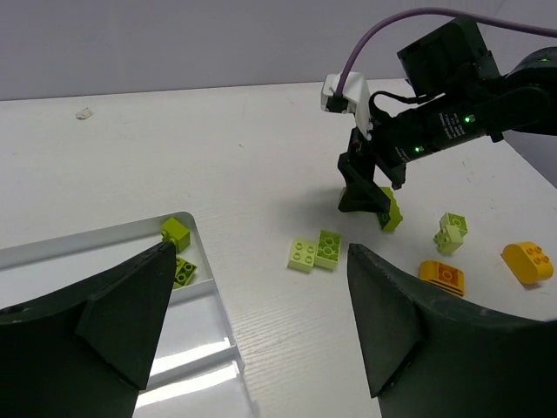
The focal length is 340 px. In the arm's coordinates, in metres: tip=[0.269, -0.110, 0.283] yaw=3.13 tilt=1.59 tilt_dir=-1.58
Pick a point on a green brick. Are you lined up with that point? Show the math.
Green brick: pixel (327, 256)
Where the gripper would land if it went straight down: (217, 393)
Gap right in the picture ≈ 0.126 m
Gap up in the picture ≈ 0.169 m
Picture right, in the arm's axes = (cos(yaw), sin(yaw)) = (cos(3.13), sin(3.13)) = (-1.000, 0.012)
Picture up, in the arm's axes = (-sin(yaw), cos(yaw)) = (-0.012, -1.000)
Move = gap right × picture right + gap up × picture up = 0.126 × (-1.000, 0.012) + 0.169 × (-0.012, -1.000) = (-0.128, -0.167) m
Goal = tip + move = (0.269, -0.110) + (-0.128, -0.167) = (0.141, -0.277) m
Distance to move = √((-0.128)² + (-0.167)²) = 0.210 m
Lined up (within 0.02 m)? 0.210 ≥ 0.02, so no
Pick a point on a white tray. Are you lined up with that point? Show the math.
White tray: pixel (196, 380)
Where the gripper would land if it went straight down: (217, 393)
Gap right in the picture ≈ -0.024 m
Gap up in the picture ≈ 0.012 m
Picture right, in the arm's axes = (cos(yaw), sin(yaw)) = (cos(3.13), sin(3.13)) = (-1.000, 0.012)
Picture up, in the arm's axes = (-sin(yaw), cos(yaw)) = (-0.012, -1.000)
Move = gap right × picture right + gap up × picture up = -0.024 × (-1.000, 0.012) + 0.012 × (-0.012, -1.000) = (0.024, -0.012) m
Goal = tip + move = (0.269, -0.110) + (0.024, -0.012) = (0.293, -0.122) m
Distance to move = √(0.024² + (-0.012)²) = 0.027 m
Lined up (within 0.02 m)? 0.027 ≥ 0.02, so no
